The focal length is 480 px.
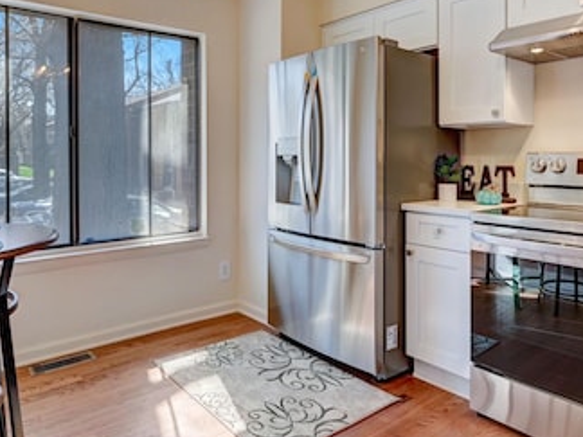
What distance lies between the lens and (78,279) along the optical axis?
10.2 feet

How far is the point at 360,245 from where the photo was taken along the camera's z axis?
272 cm

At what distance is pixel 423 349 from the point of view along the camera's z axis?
276 cm

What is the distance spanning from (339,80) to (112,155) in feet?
5.40

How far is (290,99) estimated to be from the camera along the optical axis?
304cm

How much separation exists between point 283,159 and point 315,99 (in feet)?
1.63

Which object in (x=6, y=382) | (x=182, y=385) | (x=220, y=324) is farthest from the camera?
(x=220, y=324)

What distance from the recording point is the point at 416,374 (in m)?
2.90

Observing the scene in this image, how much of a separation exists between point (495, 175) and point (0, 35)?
3.10m

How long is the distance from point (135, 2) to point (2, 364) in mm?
2502

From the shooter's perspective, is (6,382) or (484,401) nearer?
(6,382)

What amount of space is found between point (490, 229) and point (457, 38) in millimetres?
1157

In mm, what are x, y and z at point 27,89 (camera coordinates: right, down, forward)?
(-1641, -811, 2835)

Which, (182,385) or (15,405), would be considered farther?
(182,385)

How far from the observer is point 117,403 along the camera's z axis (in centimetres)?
254

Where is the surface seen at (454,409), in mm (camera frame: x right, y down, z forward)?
(803, 925, 2558)

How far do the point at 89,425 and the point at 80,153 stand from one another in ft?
5.35

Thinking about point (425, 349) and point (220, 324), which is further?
point (220, 324)

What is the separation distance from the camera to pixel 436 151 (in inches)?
115

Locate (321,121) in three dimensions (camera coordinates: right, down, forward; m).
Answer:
(0.17, -0.60, 2.84)

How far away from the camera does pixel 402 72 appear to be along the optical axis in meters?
2.63

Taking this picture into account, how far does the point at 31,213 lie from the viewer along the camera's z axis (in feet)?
9.68

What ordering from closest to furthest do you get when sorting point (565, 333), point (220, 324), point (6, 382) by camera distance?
1. point (6, 382)
2. point (565, 333)
3. point (220, 324)
